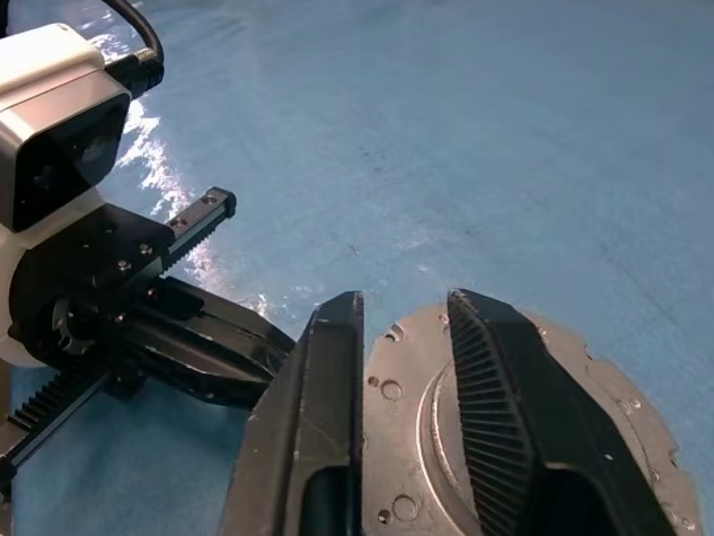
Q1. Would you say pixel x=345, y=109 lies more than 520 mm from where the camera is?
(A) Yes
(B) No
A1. (B) No

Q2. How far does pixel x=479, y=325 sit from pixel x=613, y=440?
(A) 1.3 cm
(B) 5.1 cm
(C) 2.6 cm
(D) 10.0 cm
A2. (C) 2.6 cm

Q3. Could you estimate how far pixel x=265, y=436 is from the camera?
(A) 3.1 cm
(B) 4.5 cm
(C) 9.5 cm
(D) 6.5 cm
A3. (D) 6.5 cm

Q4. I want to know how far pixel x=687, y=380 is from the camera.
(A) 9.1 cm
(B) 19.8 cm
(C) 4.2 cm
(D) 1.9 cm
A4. (B) 19.8 cm

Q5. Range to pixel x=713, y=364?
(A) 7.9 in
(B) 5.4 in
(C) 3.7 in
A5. (A) 7.9 in

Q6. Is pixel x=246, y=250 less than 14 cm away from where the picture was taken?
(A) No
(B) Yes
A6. (A) No

